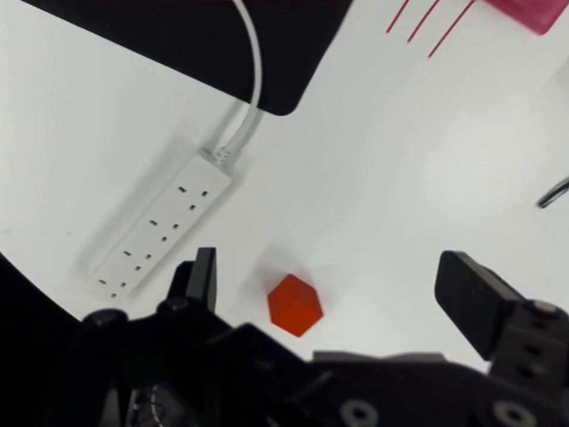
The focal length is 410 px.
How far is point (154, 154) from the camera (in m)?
0.45
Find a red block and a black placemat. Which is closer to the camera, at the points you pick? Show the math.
Red block: at (294, 305), depth ≈ 50.1 cm
Black placemat: at (181, 36), depth ≈ 38.7 cm
Comparison: 38.7 < 50.1
Answer: black placemat
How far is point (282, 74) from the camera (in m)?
0.41
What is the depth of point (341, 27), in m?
0.39
